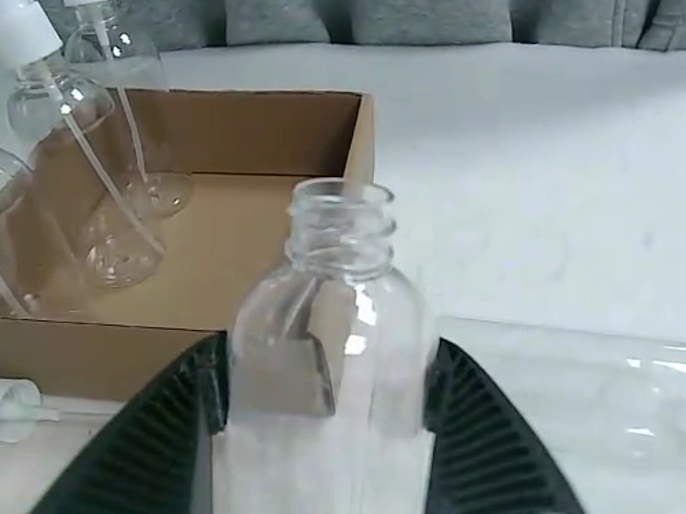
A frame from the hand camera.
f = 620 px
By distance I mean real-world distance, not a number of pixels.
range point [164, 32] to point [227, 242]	248 millimetres
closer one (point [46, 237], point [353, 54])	point [46, 237]
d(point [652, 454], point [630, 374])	37 millimetres
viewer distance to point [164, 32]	496 millimetres
